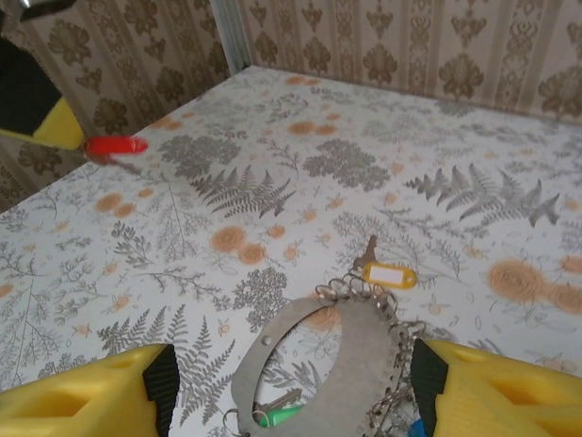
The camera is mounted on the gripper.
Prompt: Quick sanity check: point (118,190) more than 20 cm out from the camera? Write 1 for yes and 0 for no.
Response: 1

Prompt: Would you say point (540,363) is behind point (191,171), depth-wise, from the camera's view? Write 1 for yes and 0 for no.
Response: 0

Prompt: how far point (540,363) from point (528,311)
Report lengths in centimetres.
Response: 4.5 cm

